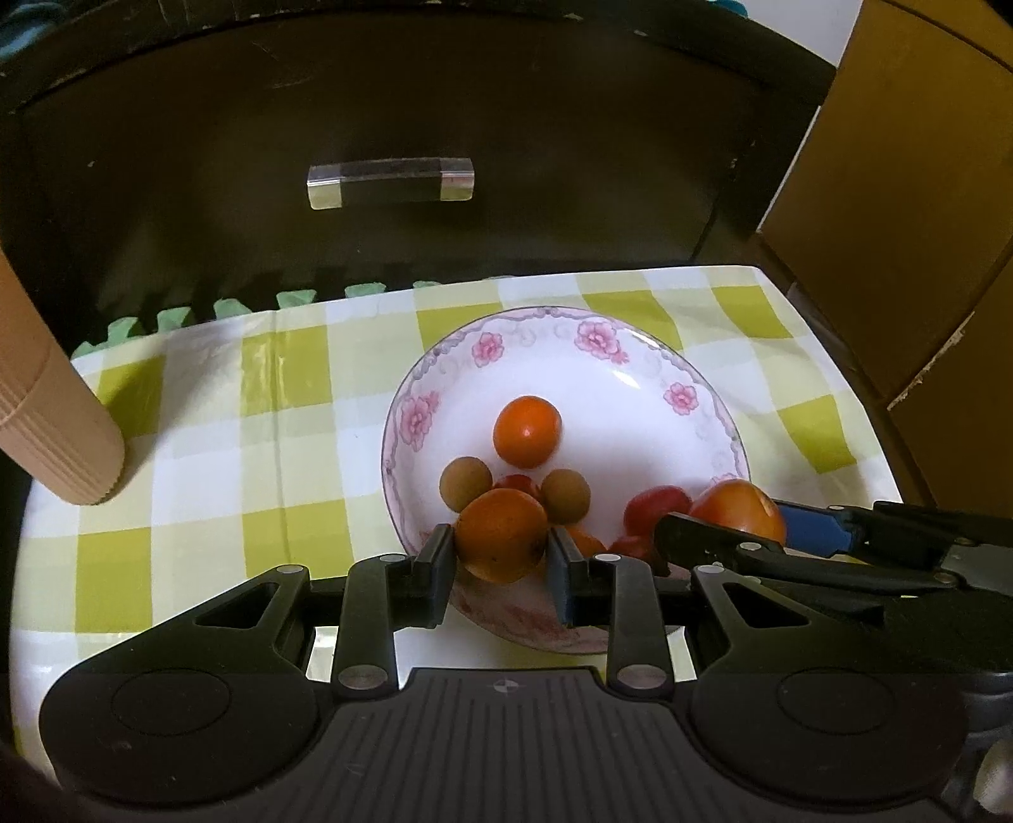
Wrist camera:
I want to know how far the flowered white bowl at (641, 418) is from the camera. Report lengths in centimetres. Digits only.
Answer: 26.1
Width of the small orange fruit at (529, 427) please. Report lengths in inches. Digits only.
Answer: 1.2
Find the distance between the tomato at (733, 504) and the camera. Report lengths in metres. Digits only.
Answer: 0.162
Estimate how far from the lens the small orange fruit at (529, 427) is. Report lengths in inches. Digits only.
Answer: 8.7
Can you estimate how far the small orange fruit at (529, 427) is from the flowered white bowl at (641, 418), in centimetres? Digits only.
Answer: 7.8
